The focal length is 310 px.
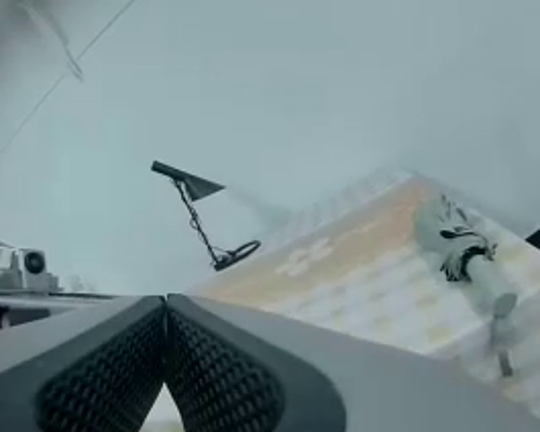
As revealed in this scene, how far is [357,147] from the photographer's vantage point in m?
1.342

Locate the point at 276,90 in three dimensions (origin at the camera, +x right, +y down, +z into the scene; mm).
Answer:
(47, -546, 1316)

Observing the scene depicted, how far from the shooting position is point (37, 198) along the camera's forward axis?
1.720m

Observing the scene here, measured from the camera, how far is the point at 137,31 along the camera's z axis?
1299 millimetres

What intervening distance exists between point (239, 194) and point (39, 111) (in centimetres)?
142.7

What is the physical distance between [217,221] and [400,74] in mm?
1064

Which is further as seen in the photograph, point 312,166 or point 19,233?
point 19,233

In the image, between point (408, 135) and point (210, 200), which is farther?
point (210, 200)

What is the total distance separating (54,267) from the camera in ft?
6.111

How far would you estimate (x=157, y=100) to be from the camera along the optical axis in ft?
4.591

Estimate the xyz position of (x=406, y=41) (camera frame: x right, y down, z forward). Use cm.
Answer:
(61.4, -68.2, 118.6)

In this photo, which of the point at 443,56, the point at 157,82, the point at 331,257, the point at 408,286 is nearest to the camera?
the point at 408,286

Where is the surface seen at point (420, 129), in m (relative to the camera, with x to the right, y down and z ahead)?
(0.646, -0.333, 1.284)

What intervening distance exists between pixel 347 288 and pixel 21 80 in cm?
222.2

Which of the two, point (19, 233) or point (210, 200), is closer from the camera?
point (210, 200)

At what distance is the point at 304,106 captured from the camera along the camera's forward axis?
1323 millimetres

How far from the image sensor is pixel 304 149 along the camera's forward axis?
1.376m

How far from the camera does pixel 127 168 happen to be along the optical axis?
1.537 meters

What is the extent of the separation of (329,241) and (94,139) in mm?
1385

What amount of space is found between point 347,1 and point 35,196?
2.213 m

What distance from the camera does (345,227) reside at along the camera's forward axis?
960mm

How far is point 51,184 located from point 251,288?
159.0 cm

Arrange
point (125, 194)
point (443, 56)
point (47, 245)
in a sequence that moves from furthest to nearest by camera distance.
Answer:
point (47, 245) → point (125, 194) → point (443, 56)
